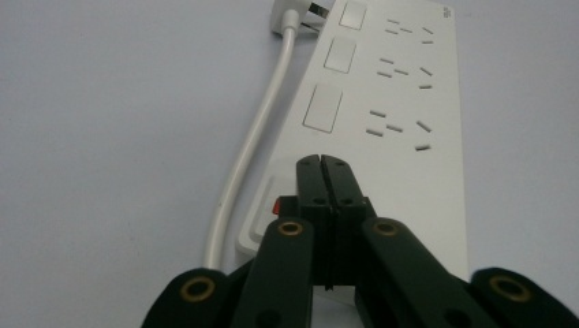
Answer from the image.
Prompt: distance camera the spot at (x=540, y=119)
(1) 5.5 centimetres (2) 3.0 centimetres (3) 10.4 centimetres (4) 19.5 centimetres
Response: 4

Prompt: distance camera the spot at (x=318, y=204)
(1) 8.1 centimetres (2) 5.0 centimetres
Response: 1

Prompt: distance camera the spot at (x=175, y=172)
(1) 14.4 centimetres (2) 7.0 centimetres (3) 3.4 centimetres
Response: 1

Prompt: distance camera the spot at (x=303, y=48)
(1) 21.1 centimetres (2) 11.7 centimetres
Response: 1

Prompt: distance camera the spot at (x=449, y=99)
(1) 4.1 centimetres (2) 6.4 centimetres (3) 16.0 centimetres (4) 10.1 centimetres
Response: 3

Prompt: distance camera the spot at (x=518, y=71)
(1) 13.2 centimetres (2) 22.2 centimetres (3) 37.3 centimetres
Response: 2

